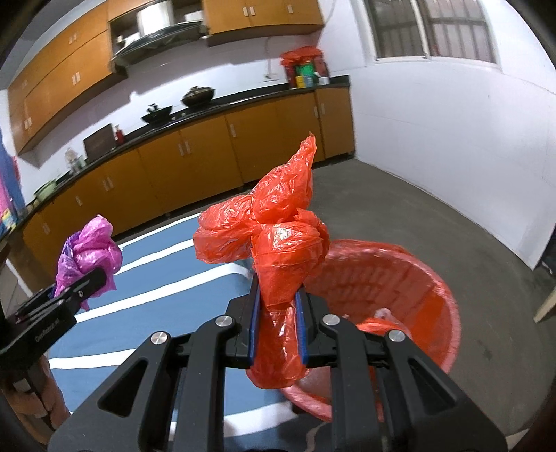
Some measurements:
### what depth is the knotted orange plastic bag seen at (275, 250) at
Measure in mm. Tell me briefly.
Around 112 millimetres.

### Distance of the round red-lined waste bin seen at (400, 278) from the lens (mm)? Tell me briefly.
Roughly 315 millimetres.

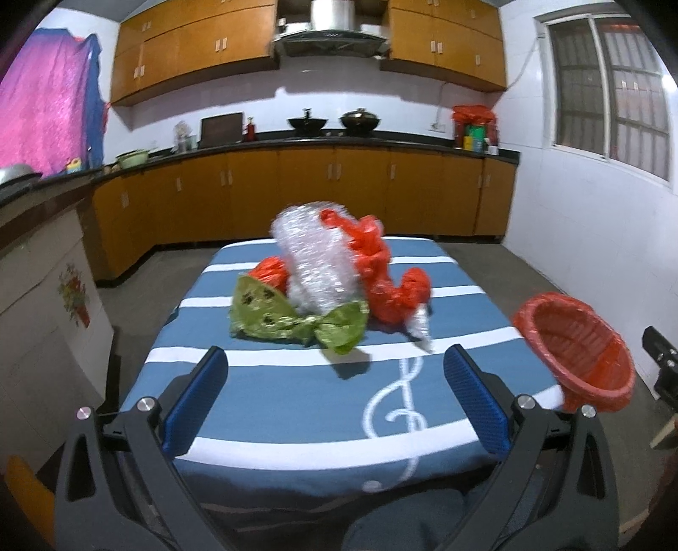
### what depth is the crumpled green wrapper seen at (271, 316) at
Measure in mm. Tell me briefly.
Around 333 millimetres.

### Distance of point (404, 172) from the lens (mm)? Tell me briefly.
Roughly 1695 millimetres.

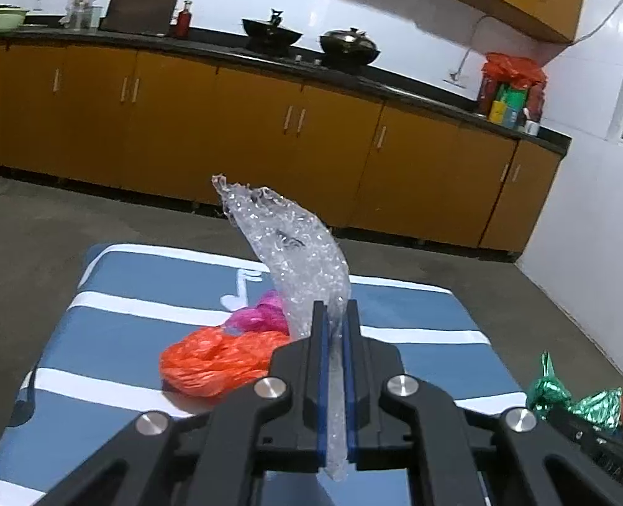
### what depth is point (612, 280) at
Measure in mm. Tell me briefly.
Around 1425 millimetres.

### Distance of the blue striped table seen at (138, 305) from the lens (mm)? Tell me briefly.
Roughly 414 millimetres.

